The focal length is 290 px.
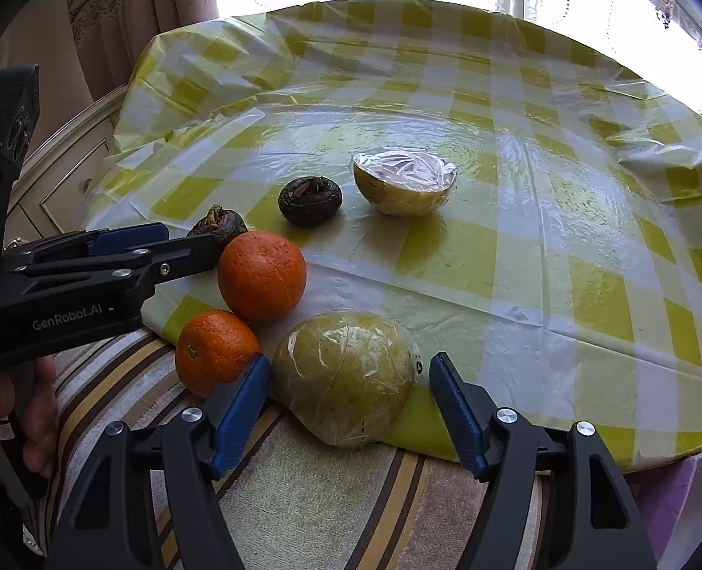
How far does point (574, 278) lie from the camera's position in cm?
14.4

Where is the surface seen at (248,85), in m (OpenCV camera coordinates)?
(-0.175, -0.341, 0.382)

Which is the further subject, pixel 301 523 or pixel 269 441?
pixel 269 441

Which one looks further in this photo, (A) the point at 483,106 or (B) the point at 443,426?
(A) the point at 483,106

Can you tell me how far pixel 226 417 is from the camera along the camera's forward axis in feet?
0.24

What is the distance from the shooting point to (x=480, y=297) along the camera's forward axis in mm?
143

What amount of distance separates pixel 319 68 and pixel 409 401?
0.54 m

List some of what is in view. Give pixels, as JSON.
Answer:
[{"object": "pale purple bag", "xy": [676, 504]}]

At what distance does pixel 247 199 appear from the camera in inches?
8.19

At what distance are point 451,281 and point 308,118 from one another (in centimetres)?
26.4

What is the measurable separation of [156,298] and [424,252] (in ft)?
0.57

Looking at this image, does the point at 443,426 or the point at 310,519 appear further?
the point at 443,426

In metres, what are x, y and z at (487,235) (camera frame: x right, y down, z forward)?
(0.087, -0.032, 0.168)

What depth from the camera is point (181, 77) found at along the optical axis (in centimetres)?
30.7

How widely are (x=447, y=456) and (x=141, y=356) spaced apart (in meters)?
0.17

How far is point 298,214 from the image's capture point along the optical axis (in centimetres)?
17.1

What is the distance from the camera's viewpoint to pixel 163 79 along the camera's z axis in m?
0.29

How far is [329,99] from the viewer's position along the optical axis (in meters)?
0.33
